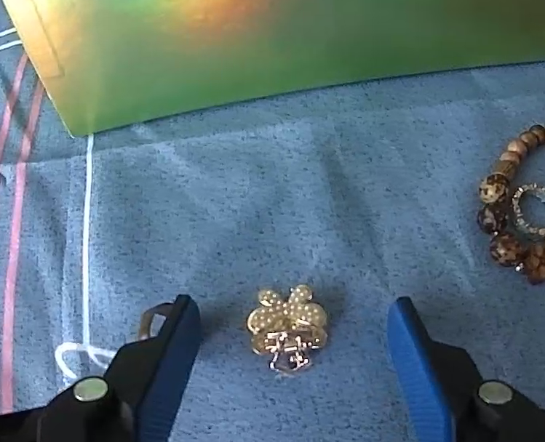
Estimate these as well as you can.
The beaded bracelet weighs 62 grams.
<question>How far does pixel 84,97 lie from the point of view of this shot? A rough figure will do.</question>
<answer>As far as I can tell, pixel 84,97 is 15 cm from the camera.</answer>
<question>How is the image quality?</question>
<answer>The image is fairly clear but a little soft, with adequate lighting.</answer>
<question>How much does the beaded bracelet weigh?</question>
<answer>The beaded bracelet weighs 62 grams.</answer>
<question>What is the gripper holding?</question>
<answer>Nothing</answer>
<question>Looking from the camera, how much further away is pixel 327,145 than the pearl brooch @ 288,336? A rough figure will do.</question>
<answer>Relative to the camera, pixel 327,145 is deeper than the pearl brooch @ 288,336 by 5 cm.</answer>
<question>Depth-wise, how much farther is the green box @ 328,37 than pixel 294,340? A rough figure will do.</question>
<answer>The green box @ 328,37 is farther from the camera than pixel 294,340 by 3 cm.</answer>
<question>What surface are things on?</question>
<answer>They are on a blue cloth with some white and pink lines.</answer>
